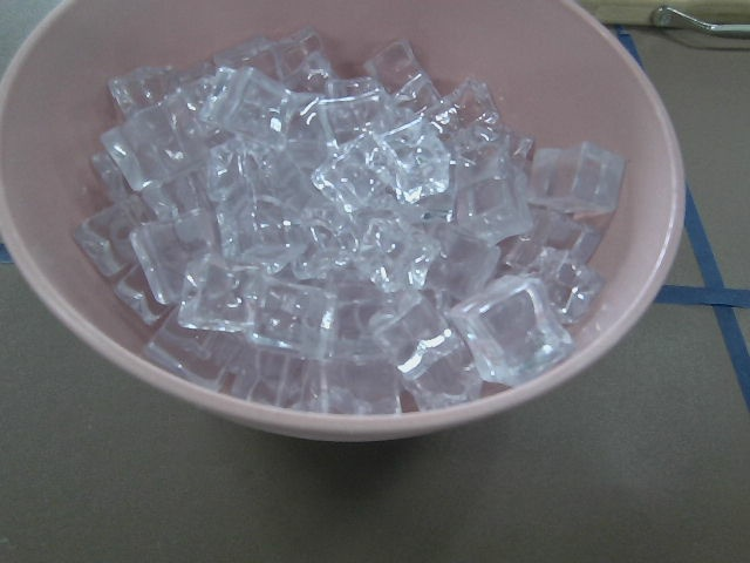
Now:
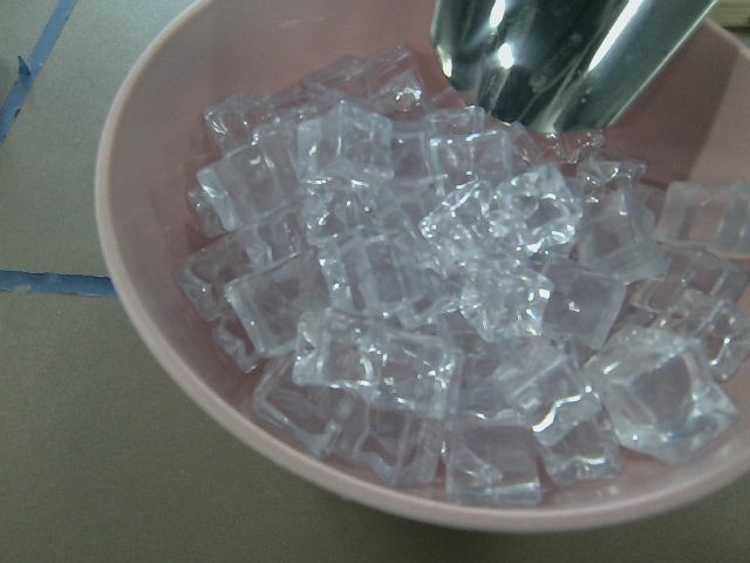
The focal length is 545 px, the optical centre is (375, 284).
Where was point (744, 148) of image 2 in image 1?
[604, 120]
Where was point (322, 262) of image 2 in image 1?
[219, 215]
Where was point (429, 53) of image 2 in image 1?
[338, 37]
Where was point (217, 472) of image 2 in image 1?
[124, 426]
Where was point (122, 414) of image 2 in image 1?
[31, 374]
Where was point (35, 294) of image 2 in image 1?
out of view
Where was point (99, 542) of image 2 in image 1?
[4, 493]
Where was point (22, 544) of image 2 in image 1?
out of view
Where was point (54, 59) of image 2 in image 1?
out of view
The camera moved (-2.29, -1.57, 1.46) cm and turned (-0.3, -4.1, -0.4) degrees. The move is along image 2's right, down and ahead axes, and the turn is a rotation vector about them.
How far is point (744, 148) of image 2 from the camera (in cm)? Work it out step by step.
Same point in image 1: (604, 120)
Lens distortion: small
Without the rotation = (604, 120) rotated by (0.3, 4.1, 0.4) degrees = (653, 113)
Parallax in x = 653 - 744 = -91 px
Pixels from centre = 653 - 375 = 278 px
Depth = (focal length * move right - pixels from centre * move ahead) / parallax = (545 * (-2.29) - 278 * 1.46) / (-91) = (-1248.05 - 405.88) / (-91) = -1653.93 / (-91) = 18.2 cm
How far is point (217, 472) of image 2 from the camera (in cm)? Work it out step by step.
Same point in image 1: (124, 426)
Lens distortion: small
Without the rotation = (124, 426) rotated by (0.3, 4.1, 0.4) degrees = (169, 417)
Parallax in y = 417 - 472 = -55 px
Pixels from centre = 417 - 284 = 133 px
Depth = (focal length * move down - pixels from centre * move ahead) / parallax = (545 * (-1.57) - 133 * 1.46) / (-55) = (-855.65 - 194.18) / (-55) = -1049.83 / (-55) = 19.1 cm
